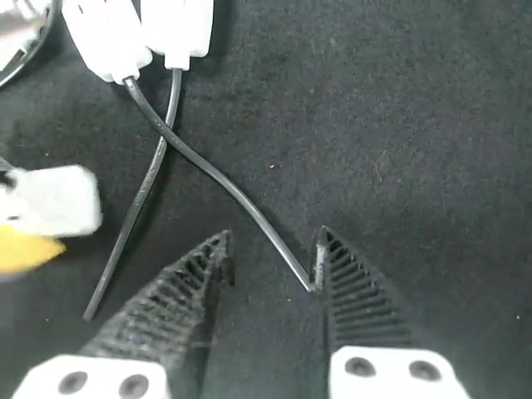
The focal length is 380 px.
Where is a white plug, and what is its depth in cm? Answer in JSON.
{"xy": [104, 27], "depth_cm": 17.1}
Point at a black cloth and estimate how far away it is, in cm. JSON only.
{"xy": [371, 120], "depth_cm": 17.7}
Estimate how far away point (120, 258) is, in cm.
18.4
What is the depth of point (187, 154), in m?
0.181
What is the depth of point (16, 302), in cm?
18.7
